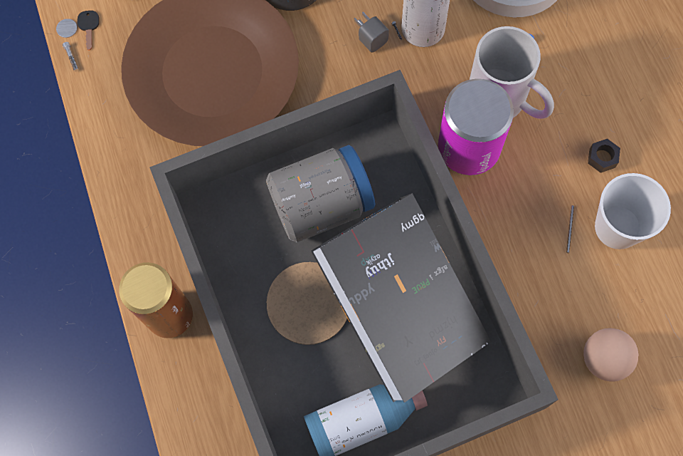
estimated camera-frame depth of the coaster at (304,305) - 1.102 m.
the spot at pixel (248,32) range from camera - 1.205 m.
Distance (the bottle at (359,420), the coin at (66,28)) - 0.605 m.
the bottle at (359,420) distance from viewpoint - 1.017 m.
